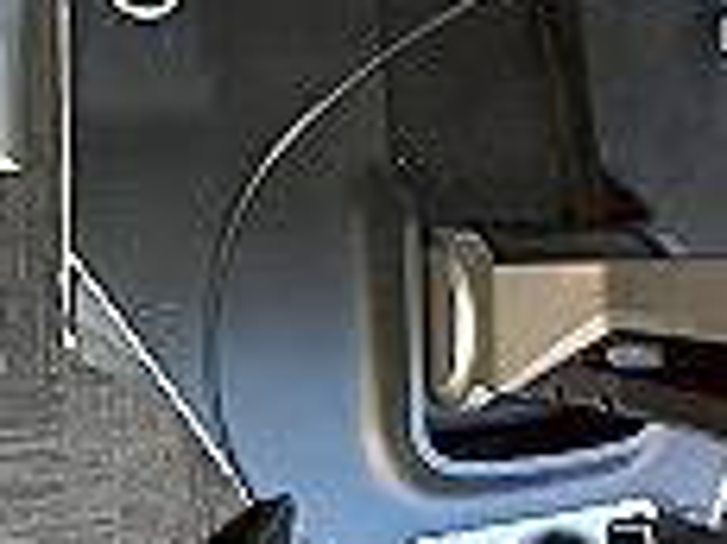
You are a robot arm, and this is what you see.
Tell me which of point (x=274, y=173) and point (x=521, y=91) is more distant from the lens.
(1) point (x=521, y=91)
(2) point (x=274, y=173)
1

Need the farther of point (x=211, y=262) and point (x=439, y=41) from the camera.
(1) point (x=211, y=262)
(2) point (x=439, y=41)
2

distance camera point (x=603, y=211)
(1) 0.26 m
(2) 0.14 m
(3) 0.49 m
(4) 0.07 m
3

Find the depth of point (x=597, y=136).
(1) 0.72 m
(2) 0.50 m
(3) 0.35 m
2

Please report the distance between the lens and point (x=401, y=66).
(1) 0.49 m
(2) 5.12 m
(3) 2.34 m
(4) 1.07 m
1

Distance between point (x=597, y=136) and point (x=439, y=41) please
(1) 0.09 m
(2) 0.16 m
2

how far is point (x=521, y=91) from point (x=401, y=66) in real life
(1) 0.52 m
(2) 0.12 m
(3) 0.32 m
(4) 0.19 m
2

